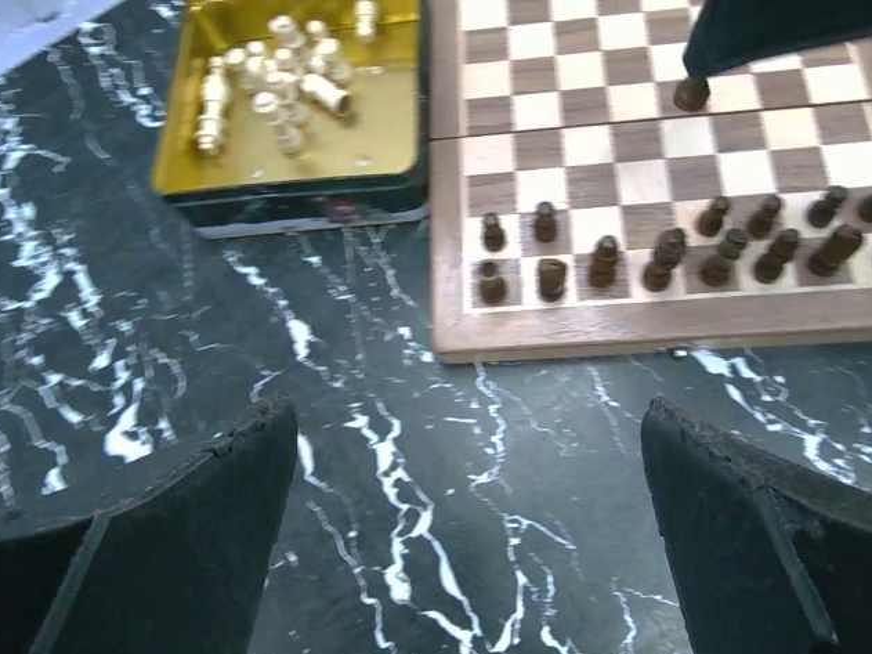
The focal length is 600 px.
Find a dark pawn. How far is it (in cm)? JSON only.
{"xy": [822, 210], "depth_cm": 33.0}
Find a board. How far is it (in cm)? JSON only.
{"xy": [542, 62], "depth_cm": 39.7}
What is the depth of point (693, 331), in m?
0.331
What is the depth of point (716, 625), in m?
0.103
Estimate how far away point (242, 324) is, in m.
0.390
